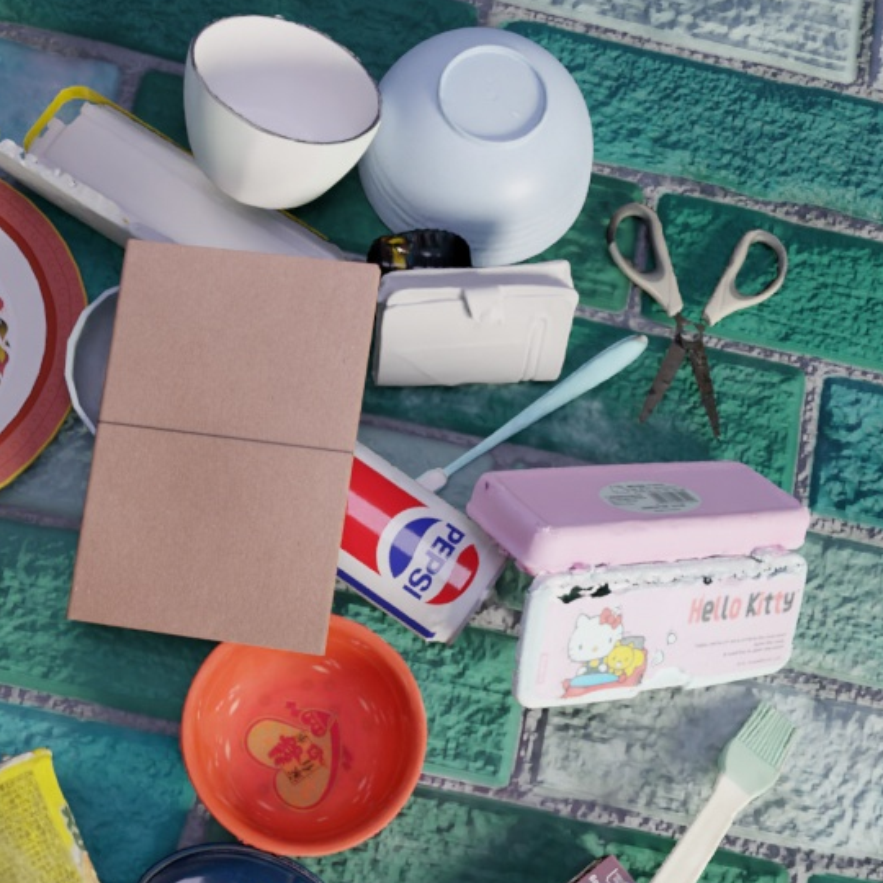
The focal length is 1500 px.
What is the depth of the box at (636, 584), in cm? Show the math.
Edge pixels: (467, 513), (808, 513)
Actual size ≈ 18.9 cm
Size in pixels = 808 - 467 = 341 px
Depth = focal length * actual size / size in pixels = 1500 * 18.9 / 341 = 83.1 cm
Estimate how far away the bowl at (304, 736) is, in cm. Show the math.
Edge pixels: (181, 736), (428, 736)
Actual size ≈ 13.3 cm
Size in pixels = 428 - 181 = 247 px
Depth = focal length * actual size / size in pixels = 1500 * 13.3 / 247 = 80.8 cm
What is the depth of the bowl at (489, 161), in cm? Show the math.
Edge pixels: (480, 27), (480, 267)
Actual size ≈ 14.5 cm
Size in pixels = 267 - 27 = 240 px
Depth = focal length * actual size / size in pixels = 1500 * 14.5 / 240 = 90.6 cm
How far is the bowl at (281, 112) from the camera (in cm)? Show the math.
Edge pixels: (185, 112), (380, 112)
Actual size ≈ 11.5 cm
Size in pixels = 380 - 185 = 195 px
Depth = focal length * actual size / size in pixels = 1500 * 11.5 / 195 = 88.5 cm
